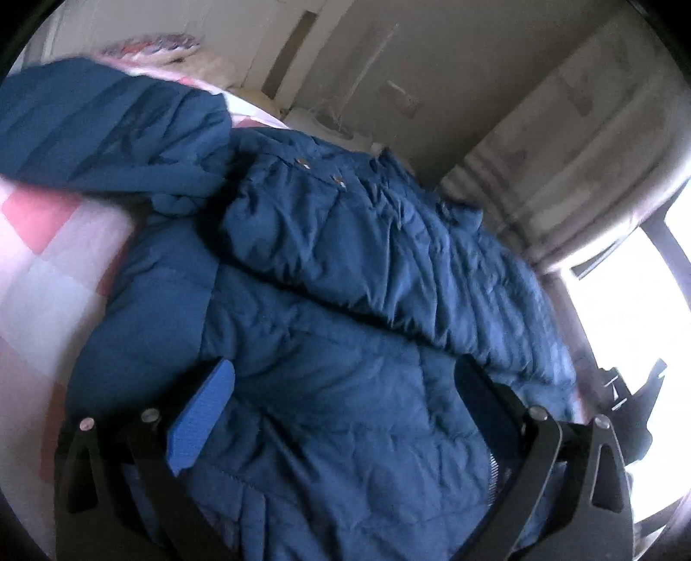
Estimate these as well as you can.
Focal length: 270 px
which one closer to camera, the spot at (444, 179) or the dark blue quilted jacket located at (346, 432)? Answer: the dark blue quilted jacket located at (346, 432)
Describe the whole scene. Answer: A dark blue puffy jacket is laid out over pink and white checked fabric, with one sleeve stretching off to the left and part of the jacket folded over itself. Two black gripper fingers, one with a blue pad showing, reach in at the bottom of the view. Behind the jacket are a grey wall, a pale curtain and a bright window on the right.
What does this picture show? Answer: A dark blue quilted jacket lies spread on a pink and white checked surface that looks like a bed, seen from just above a gripper's black fingers.
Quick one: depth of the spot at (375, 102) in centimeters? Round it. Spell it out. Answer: eighty-one centimetres
